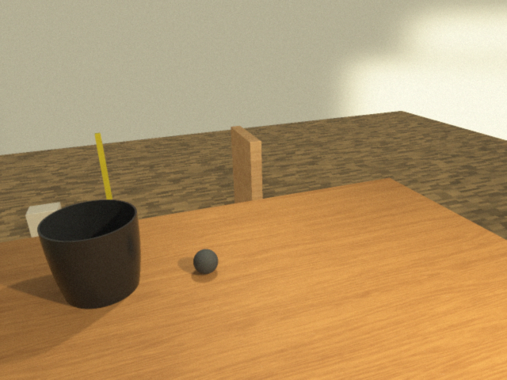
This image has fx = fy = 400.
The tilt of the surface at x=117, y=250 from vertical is 2 deg.
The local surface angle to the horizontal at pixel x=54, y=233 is 88 deg.
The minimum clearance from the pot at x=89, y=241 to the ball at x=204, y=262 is 134 mm.
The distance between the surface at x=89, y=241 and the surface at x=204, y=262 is 293 mm.
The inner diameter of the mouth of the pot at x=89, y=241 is 216 mm.
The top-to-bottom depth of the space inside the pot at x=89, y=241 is 193 mm.
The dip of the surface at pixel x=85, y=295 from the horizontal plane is 81 deg.
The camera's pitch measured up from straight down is 67 deg.
